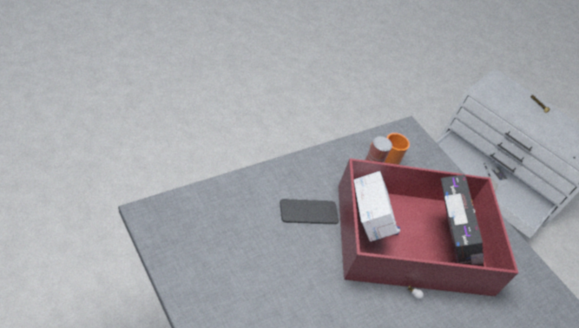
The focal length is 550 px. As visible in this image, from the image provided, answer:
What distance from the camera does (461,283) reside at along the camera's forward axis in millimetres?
1358

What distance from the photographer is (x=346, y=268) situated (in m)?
1.338

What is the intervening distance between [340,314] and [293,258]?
0.593 feet

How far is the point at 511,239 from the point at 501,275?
252mm

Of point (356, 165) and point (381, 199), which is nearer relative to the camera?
point (381, 199)

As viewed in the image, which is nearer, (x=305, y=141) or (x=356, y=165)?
(x=356, y=165)

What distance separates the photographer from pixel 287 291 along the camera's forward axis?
1.300 meters

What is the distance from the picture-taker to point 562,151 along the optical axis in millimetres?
2640

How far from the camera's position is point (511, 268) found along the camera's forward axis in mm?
1340

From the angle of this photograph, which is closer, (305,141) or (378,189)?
(378,189)

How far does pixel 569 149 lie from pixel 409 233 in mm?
1574

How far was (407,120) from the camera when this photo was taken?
1797mm

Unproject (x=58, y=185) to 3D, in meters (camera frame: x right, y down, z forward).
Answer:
(-1.047, 0.097, 2.466)

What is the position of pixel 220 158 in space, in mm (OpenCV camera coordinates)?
(-345, -28, 2757)

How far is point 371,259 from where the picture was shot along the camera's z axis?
1281mm

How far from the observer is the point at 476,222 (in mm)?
1318

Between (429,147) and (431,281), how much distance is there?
1.702 feet

